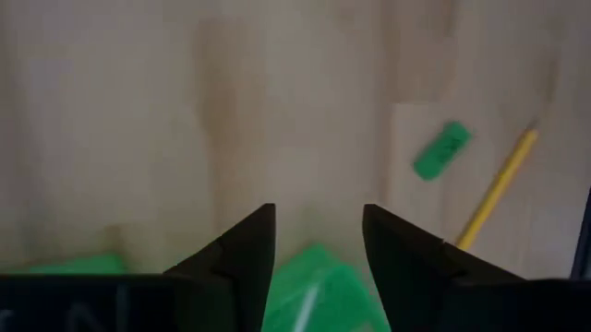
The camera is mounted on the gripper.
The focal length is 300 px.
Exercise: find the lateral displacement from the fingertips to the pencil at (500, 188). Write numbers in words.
Sixteen centimetres right.
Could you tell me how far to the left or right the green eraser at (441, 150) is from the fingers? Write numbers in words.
Ten centimetres right.
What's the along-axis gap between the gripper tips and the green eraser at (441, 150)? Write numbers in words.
Thirteen centimetres.
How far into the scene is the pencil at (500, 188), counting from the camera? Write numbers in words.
Twenty-five centimetres.
